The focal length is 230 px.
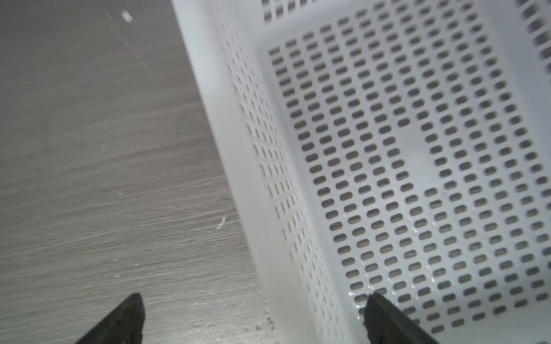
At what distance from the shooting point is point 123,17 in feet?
0.686

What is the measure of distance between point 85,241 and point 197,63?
204 millimetres

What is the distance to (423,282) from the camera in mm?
189

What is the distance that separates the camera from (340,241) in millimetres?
194

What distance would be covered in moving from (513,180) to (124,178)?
1.070 ft

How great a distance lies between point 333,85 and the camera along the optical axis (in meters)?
0.200

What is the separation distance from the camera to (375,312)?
0.293 feet

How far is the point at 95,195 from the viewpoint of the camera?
0.662 ft

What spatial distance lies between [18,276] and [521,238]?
440 millimetres

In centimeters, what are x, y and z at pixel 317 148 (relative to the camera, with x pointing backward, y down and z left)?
(-19.7, -1.9, -3.4)

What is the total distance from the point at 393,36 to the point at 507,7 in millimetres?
88

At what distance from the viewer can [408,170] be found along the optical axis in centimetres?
19.5

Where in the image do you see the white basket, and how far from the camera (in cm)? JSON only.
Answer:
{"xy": [213, 110], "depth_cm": 10.0}

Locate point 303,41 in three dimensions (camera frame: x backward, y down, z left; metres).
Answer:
(-0.202, -0.107, -0.023)

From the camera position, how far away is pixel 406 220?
19.2 centimetres
